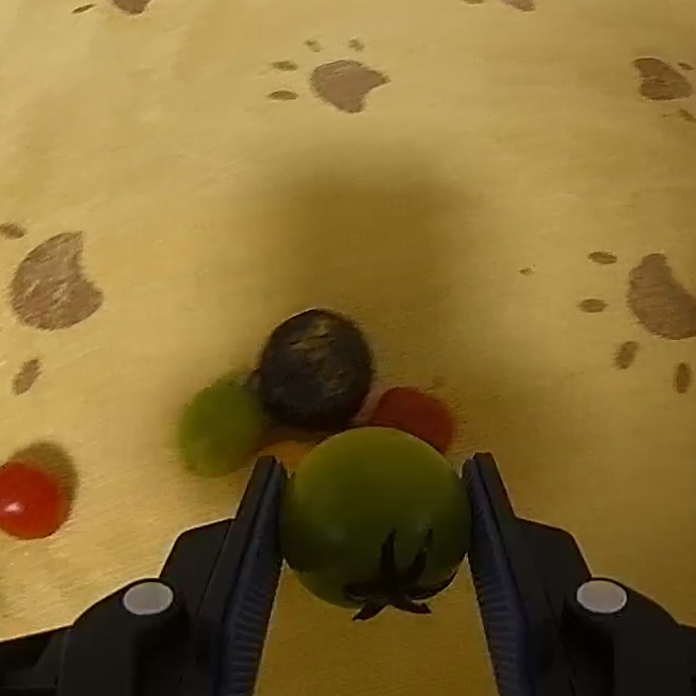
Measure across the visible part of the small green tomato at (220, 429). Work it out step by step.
Real size ≈ 3.0 cm
Edges: (178, 452), (261, 408)
Apparent size = √((261 - 178)² + (452 - 408)²) = 94 px
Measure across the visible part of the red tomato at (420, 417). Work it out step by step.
Real size ≈ 2.8 cm
Edges: (376, 401), (455, 430)
Apparent size = √((455 - 376)² + (430 - 401)²) = 84 px
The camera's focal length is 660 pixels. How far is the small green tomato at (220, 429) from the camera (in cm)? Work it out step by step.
Distance from the camera = focal length × real size / apparent size = 660 × 3.0 / 94 = 21.1 cm
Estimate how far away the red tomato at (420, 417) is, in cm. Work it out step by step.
Distance from the camera = focal length × real size / apparent size = 660 × 2.8 / 84 = 22.0 cm
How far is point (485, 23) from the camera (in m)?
0.369
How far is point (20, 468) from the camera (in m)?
0.177
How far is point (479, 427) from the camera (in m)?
0.227
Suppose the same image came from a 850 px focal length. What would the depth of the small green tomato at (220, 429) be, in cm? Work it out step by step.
Distance from the camera = focal length × real size / apparent size = 850 × 3.0 / 94 = 27.1 cm
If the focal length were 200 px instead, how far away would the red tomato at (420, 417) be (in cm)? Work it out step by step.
Distance from the camera = focal length × real size / apparent size = 200 × 2.8 / 84 = 6.7 cm
